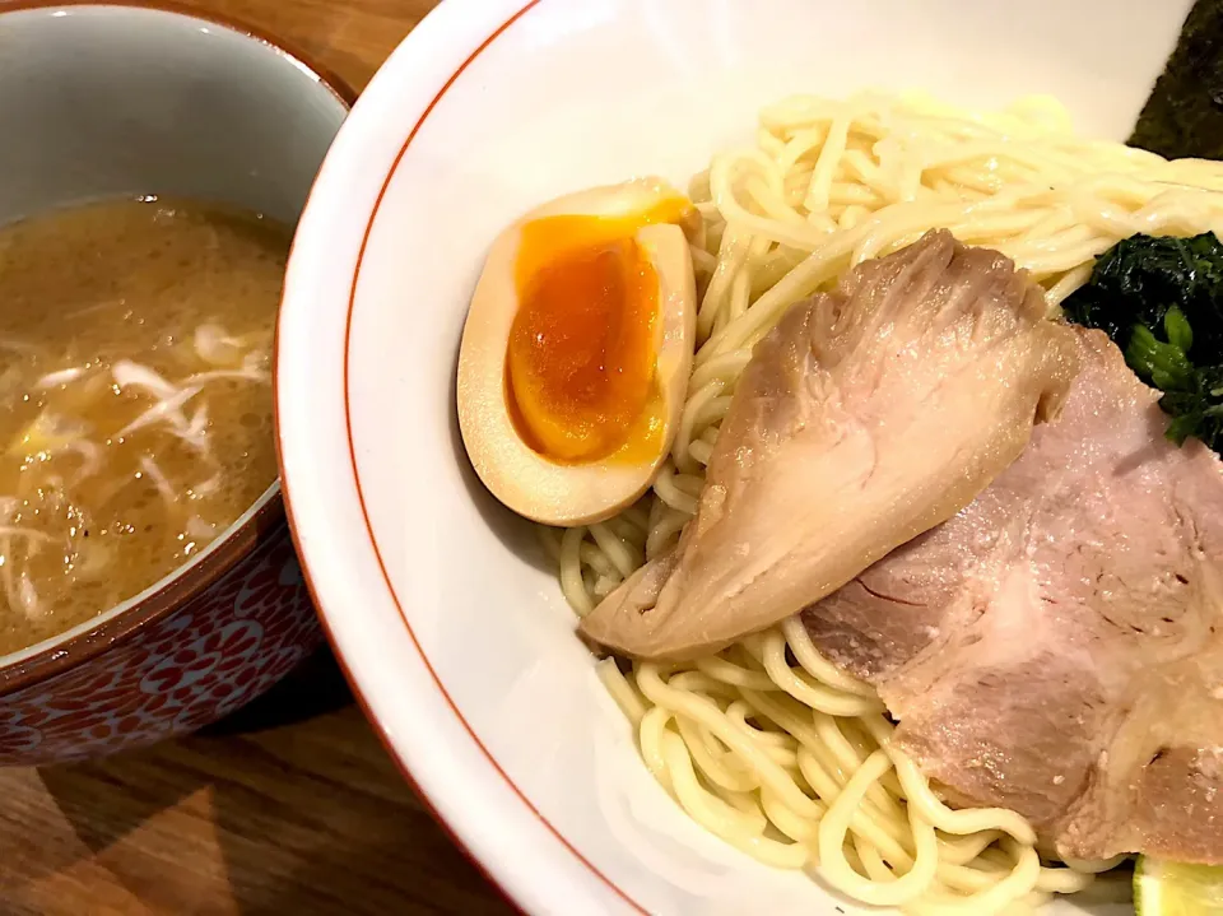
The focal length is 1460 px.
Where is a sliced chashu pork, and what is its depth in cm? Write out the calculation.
Pixel: (849, 442)
Edge pixels: (627, 652), (1024, 278)
Size in pixels = √((1024 − 627)² + (652 − 278)²) = 545 px
Actual size ≈ 8.4 cm
Depth = focal length × actual size / size in pixels = 1460 × 8.4 / 545 = 22.5 cm
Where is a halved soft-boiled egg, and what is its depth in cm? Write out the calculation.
Pixel: (581, 352)
Edge pixels: (535, 517), (629, 181)
Size in pixels = √((629 − 535)² + (517 − 181)²) = 349 px
Actual size ≈ 5.6 cm
Depth = focal length × actual size / size in pixels = 1460 × 5.6 / 349 = 23.4 cm
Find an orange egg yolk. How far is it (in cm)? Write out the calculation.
Pixel: (585, 339)
Edge pixels: (585, 217), (585, 461)
Size in pixels = 461 − 217 = 244 px
Actual size ≈ 3.9 cm
Depth = focal length × actual size / size in pixels = 1460 × 3.9 / 244 = 23.3 cm
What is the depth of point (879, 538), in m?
0.222
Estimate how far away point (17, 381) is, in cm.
26.8
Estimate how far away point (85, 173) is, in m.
0.279
